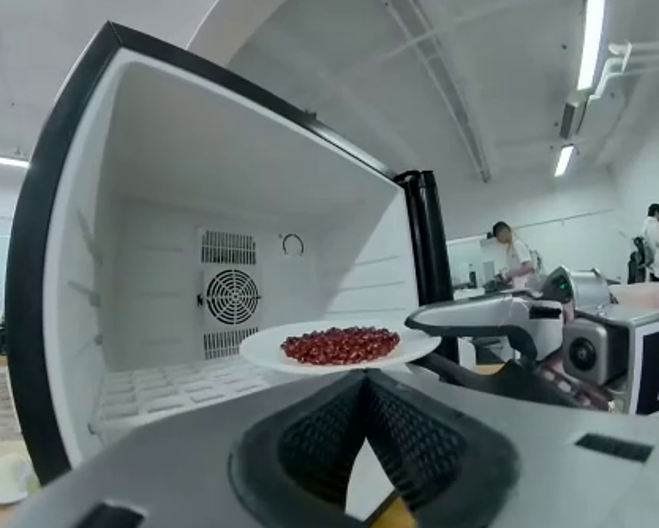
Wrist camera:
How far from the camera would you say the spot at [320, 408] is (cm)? 7.7 centimetres
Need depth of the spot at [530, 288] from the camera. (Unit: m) 0.151 metres
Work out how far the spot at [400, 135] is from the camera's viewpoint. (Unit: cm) 309.6 centimetres
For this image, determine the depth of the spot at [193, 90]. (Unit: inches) 5.7 inches
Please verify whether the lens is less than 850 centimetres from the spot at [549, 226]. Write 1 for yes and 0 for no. 1
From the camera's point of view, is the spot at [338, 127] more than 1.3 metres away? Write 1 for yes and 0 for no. 1
